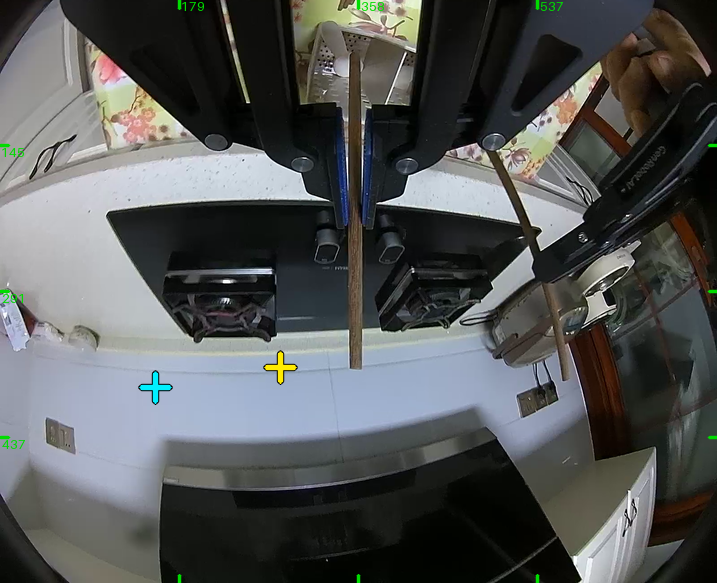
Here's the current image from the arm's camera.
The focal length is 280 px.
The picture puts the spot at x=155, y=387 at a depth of 24.0 inches.
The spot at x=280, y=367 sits 29.6 inches from the camera.
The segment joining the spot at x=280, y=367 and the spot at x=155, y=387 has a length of 15.8 inches.
